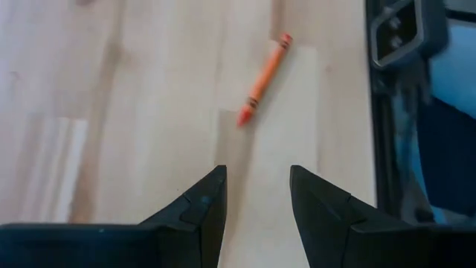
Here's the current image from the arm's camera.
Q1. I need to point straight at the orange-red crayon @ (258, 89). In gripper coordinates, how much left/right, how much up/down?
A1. Right 0.5cm, up 2.4cm

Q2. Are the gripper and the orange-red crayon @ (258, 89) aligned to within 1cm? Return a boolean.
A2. False

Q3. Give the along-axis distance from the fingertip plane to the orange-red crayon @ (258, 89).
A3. 9.8cm

